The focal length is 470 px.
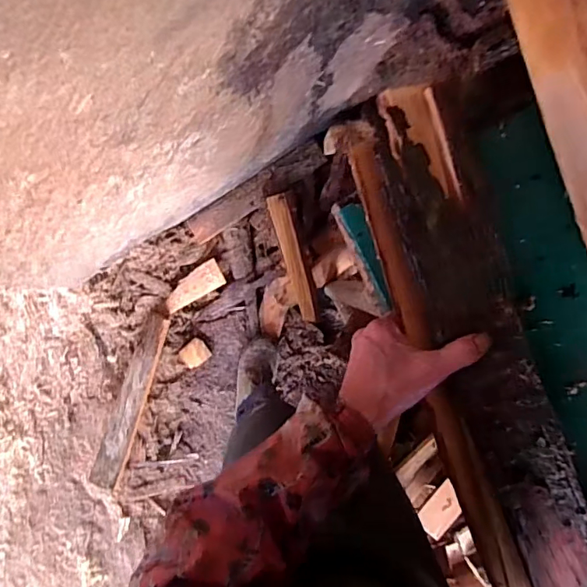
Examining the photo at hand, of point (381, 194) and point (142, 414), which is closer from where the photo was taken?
point (381, 194)

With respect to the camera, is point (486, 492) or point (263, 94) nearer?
point (486, 492)

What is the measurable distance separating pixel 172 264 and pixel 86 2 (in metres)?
0.916

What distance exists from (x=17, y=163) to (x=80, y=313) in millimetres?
832

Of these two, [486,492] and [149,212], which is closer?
[486,492]

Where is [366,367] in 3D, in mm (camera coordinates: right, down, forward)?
(63, 68, 430)

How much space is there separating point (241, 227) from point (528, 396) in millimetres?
932

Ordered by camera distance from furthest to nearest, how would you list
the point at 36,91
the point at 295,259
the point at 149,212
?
1. the point at 295,259
2. the point at 149,212
3. the point at 36,91

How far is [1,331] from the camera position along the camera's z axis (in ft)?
4.317

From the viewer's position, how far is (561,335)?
514mm

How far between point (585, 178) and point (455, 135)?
125 millimetres

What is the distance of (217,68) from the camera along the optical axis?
2.015 ft

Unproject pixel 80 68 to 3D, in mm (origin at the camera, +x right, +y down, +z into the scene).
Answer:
(-205, -214, 448)

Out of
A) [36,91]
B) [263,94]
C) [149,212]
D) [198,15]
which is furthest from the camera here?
[149,212]

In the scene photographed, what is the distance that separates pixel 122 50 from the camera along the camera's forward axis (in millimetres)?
465

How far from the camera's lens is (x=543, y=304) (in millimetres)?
511

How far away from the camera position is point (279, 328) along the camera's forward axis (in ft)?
4.337

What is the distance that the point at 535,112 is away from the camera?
1.643 feet

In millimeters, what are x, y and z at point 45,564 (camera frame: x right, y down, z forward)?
(-750, 819, 1317)

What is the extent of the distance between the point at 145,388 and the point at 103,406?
0.565ft

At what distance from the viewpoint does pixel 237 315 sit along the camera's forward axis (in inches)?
51.79

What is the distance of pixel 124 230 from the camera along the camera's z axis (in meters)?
1.028

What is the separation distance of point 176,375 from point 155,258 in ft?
1.098
